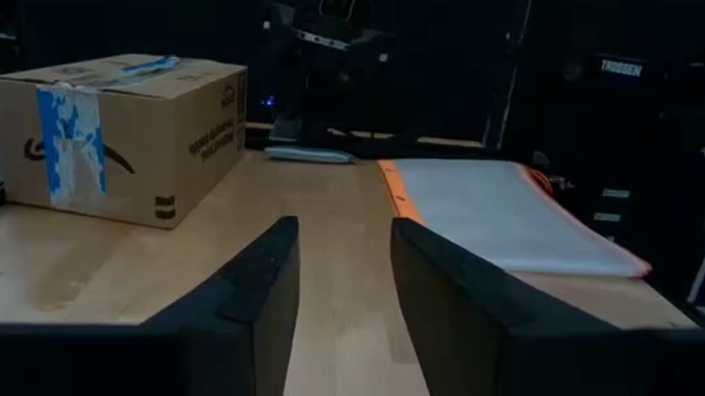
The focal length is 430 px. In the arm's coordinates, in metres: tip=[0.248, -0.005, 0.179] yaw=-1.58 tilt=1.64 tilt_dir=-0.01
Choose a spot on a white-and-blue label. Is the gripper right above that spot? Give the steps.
White-and-blue label: pixel (72, 146)
Going straight down, the gripper lands: below the picture
Error right in the picture ≈ -0.252 m
Error up in the picture ≈ 0.342 m
Picture right, in the arm's axes = (cos(yaw), sin(yaw)) = (cos(-1.58), sin(-1.58)) = (-0.009, -1.000)
Picture up, in the arm's axes = (-sin(yaw), cos(yaw)) = (1.000, -0.009)
Move = error right * picture right + error up * picture up = -0.252 * (-0.009, -1.000) + 0.342 * (1.000, -0.009) = (0.344, 0.249) m
Goal = tip + move = (0.248, -0.005) + (0.344, 0.249) = (0.592, 0.244) m
Distance to move = sqrt(0.344^2 + 0.249^2) = 0.425 m
Lined up (within 0.02 m)? 0.425 >= 0.02, so no
